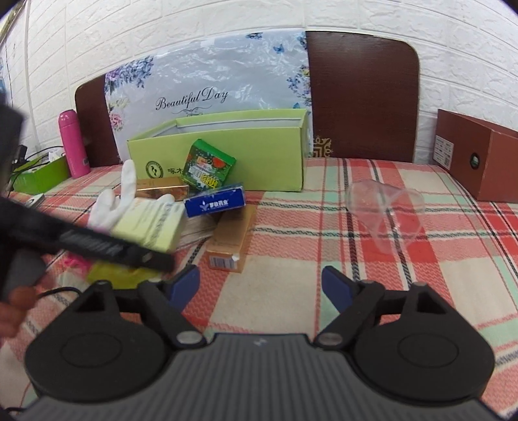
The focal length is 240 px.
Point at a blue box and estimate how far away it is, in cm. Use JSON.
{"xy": [225, 198], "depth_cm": 21.2}
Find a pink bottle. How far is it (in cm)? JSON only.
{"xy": [69, 121], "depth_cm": 46.1}
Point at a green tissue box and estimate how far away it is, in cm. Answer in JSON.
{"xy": [267, 142], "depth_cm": 28.8}
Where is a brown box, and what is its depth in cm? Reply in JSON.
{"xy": [227, 247], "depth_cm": 20.3}
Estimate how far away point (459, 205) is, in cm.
25.0
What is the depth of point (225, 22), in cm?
36.1
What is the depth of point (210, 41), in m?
0.370
